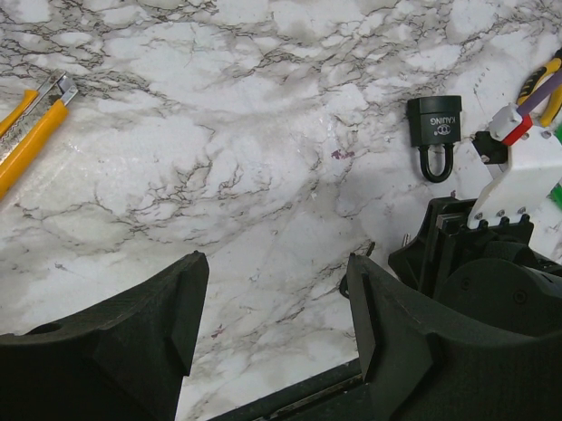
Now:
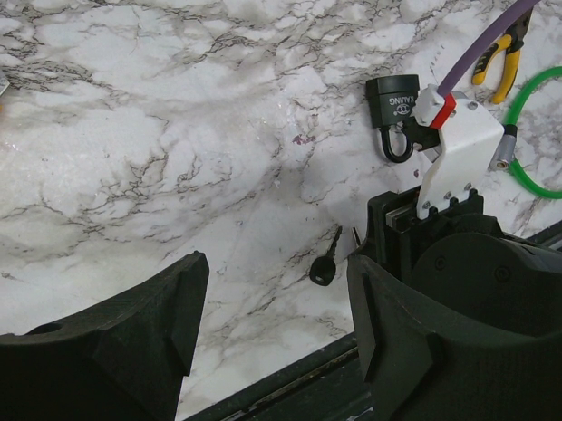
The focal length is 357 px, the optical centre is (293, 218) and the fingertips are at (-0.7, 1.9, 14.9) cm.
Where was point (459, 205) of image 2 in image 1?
[508, 225]
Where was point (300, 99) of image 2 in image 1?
[341, 115]
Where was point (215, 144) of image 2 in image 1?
[257, 154]
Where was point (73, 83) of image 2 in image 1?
[132, 92]
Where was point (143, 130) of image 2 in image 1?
[191, 138]
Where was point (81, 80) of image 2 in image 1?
[139, 89]
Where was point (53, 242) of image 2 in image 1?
[102, 238]
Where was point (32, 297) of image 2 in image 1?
[79, 288]
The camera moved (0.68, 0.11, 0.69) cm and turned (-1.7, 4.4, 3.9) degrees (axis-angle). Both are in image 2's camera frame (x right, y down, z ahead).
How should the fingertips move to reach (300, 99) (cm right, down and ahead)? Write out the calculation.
In image 1: (341, 115)
Lens distortion: small
Corrected for the turn = (341, 115) rotated by (1.7, -4.4, -3.9) degrees = (306, 102)
Shift in x = 306 - 300 = 6 px, too small to triangulate
Estimated depth ≈ 34.1 cm
Right of the camera = (x - centre x) · depth / focal length = (300 - 293) · 34.1 / 357 = 0.7 cm
Down from the camera = (y - centre y) · depth / focal length = (99 - 218) · 34.1 / 357 = -11.4 cm
Offset = (right, down, depth) - fingertips = (0.7, -11.4, 34.1) - (-0.7, 1.9, 14.9) = (1.4, -13.3, 19.2) cm
Would the fingertips close on that exact spot? no
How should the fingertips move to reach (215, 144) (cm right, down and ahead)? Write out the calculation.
In image 1: (257, 154)
Lens distortion: small
Corrected for the turn = (257, 154) rotated by (1.7, -4.4, -3.9) degrees = (224, 146)
Shift in x = 224 - 215 = 9 px, too small to triangulate
Estimated depth ≈ 31.0 cm
Right of the camera = (x - centre x) · depth / focal length = (215 - 293) · 31.0 / 357 = -6.8 cm
Down from the camera = (y - centre y) · depth / focal length = (144 - 218) · 31.0 / 357 = -6.4 cm
Offset = (right, down, depth) - fingertips = (-6.8, -6.4, 31.0) - (-0.7, 1.9, 14.9) = (-6.1, -8.3, 16.1) cm
Would the fingertips close on that exact spot? no
